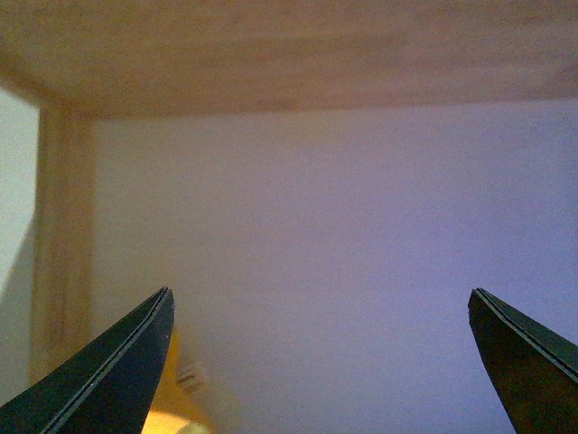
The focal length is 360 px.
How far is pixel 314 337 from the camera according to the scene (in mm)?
407

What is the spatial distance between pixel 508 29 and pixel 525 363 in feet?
0.880

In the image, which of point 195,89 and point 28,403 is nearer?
point 28,403

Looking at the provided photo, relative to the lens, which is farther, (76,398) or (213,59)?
(213,59)

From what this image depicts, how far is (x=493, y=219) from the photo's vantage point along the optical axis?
0.402 m

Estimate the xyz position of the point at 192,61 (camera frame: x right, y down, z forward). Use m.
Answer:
(-0.078, -0.129, 0.290)

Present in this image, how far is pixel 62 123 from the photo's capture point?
0.374 meters

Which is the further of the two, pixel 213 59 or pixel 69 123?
pixel 69 123

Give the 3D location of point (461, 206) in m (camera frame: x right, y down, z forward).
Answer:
(0.194, -0.016, 0.404)

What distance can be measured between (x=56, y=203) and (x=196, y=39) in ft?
0.750

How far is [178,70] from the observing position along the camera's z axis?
0.304 metres

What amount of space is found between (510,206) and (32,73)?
490 mm

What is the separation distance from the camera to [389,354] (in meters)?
0.401

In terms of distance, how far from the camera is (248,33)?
25.5cm

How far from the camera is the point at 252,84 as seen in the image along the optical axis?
1.104ft

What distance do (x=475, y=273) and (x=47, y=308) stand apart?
1.468 feet

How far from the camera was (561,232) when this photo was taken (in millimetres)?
397
